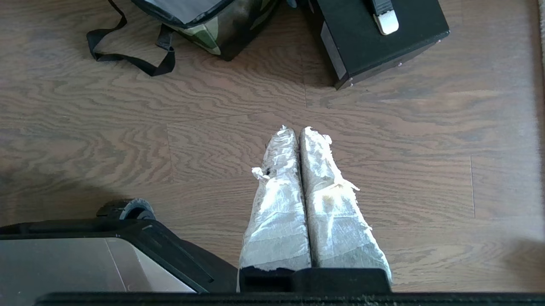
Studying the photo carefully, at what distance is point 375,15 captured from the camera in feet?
1.344

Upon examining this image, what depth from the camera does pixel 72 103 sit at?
596 millimetres

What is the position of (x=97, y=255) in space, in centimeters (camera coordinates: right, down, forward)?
(-22.8, 13.3, 34.2)

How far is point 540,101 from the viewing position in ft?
1.801

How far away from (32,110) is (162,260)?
0.532 metres

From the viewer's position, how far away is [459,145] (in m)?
0.559

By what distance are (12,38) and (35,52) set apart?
5.9 cm

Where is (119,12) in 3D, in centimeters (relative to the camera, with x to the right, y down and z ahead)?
(-33.5, -30.3, 57.8)

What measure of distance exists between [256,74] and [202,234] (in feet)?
1.218

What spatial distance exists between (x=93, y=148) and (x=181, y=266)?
0.405 meters

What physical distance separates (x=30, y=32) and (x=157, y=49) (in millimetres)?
293

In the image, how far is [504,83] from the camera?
550 mm

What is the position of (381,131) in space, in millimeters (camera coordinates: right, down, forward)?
(224, -44, 565)

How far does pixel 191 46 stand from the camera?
57.6 centimetres

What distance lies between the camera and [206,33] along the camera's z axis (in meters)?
0.441

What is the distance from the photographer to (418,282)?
0.581 metres

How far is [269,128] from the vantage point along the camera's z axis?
1.895 ft

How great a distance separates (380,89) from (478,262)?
0.429 meters
